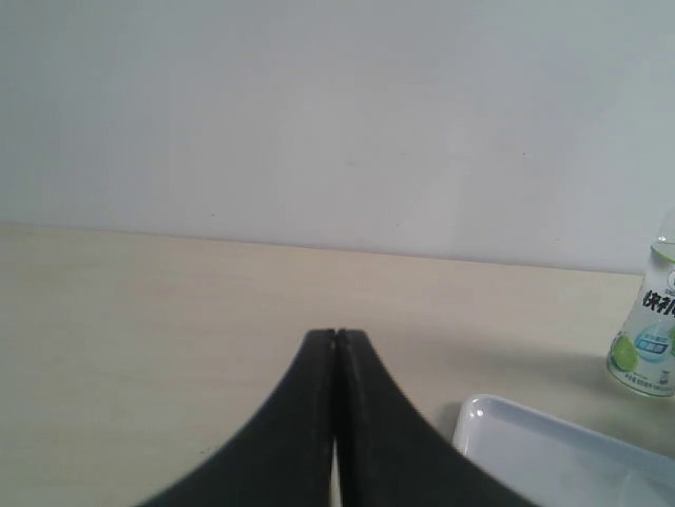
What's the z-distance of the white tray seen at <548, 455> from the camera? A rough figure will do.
Looks like 41 centimetres.
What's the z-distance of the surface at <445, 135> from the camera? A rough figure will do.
Looks like 66 centimetres.
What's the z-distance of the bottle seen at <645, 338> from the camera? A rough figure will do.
Looks like 48 centimetres.
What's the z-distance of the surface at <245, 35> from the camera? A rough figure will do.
Looks like 58 centimetres.
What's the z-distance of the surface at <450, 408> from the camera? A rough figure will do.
Looks like 45 centimetres.
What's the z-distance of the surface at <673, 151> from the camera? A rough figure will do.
Looks like 71 centimetres.
